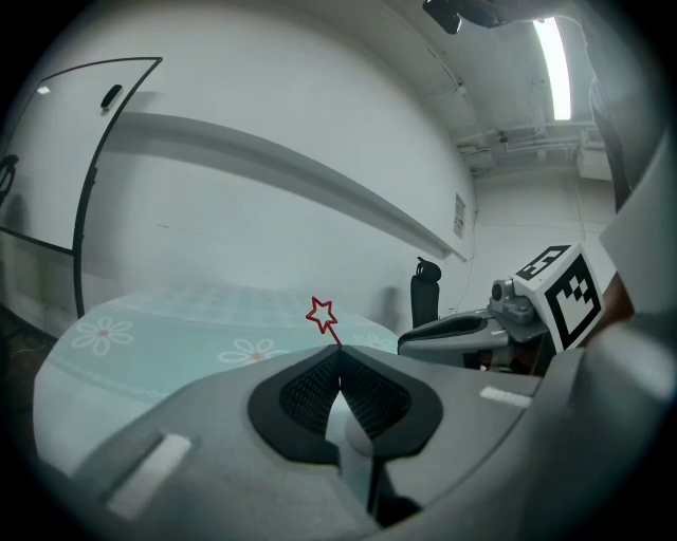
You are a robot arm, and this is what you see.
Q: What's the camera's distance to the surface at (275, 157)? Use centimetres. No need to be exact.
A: 74 cm
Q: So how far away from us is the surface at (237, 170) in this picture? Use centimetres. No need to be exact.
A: 67 cm
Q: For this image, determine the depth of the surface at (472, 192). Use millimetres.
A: 2088 mm
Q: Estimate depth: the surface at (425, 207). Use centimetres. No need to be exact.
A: 130 cm
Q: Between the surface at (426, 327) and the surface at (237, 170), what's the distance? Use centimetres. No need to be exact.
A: 99 cm
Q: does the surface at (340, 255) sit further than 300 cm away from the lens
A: Nope
